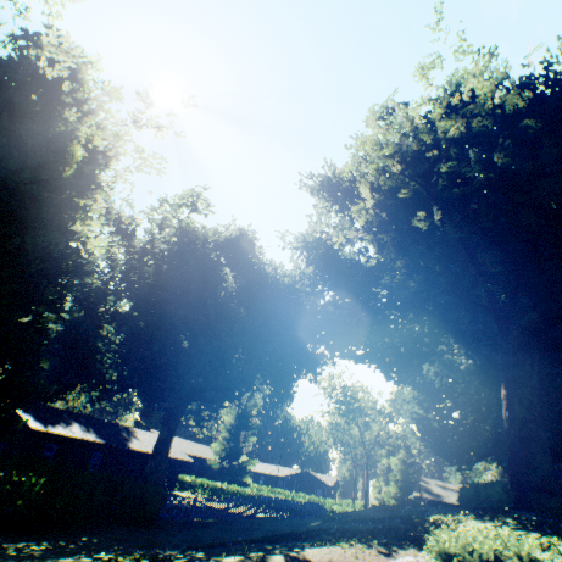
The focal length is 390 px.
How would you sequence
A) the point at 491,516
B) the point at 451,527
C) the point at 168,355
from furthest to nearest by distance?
the point at 168,355, the point at 491,516, the point at 451,527

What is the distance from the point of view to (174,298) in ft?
124

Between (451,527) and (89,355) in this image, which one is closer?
(451,527)

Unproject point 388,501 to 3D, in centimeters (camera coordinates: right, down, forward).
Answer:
(1789, 3670, 6473)

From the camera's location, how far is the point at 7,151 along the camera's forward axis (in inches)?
742

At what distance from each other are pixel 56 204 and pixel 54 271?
7.47 metres

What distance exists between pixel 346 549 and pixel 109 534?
38.7 ft

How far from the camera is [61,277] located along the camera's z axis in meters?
23.6

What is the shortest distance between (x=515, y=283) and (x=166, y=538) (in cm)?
2334

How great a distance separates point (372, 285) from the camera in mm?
25846

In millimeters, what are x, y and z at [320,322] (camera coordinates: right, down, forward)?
(3103, 3273, 30731)

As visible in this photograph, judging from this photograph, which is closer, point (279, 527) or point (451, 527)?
point (451, 527)

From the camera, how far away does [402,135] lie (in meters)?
24.7

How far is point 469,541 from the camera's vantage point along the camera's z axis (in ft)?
30.7

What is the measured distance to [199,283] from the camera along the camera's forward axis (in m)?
37.4

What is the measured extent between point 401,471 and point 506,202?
5519cm

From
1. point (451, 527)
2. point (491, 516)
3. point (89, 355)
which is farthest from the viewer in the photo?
point (89, 355)

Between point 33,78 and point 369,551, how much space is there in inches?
1058

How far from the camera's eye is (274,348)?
130ft

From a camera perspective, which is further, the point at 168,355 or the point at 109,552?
the point at 168,355

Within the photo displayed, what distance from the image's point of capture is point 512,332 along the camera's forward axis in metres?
26.0

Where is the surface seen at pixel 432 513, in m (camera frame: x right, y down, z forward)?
(6.26, 9.63, 16.02)

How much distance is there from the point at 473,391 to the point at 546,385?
760 cm
